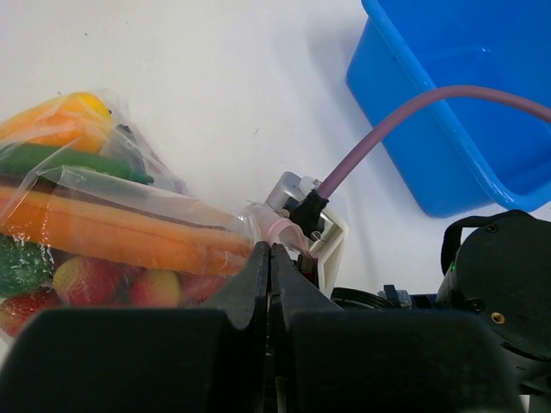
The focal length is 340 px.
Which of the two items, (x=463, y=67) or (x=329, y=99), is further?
(x=463, y=67)

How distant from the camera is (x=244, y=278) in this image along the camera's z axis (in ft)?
0.332

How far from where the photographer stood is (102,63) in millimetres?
394

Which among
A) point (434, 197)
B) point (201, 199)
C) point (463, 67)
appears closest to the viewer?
point (201, 199)

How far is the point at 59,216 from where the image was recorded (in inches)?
7.49

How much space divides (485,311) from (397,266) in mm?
286

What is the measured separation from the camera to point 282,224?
151mm

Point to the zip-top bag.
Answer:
(104, 184)

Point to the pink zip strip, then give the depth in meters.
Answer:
(277,229), 0.148 meters

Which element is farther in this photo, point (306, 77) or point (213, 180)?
point (306, 77)

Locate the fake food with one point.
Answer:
[130, 240]

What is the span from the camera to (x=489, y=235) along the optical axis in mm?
135

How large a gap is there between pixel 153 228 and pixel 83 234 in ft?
0.131

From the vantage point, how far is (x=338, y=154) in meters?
0.438

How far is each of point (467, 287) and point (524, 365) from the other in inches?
1.35

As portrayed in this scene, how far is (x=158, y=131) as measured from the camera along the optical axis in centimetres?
38.0

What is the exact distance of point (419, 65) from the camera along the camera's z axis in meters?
0.347

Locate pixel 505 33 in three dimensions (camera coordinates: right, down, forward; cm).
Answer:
(39.3, -30.3, 56.9)

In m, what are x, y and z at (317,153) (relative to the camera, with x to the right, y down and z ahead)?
(0.052, -0.072, 0.429)

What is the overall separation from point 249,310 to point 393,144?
1.348ft
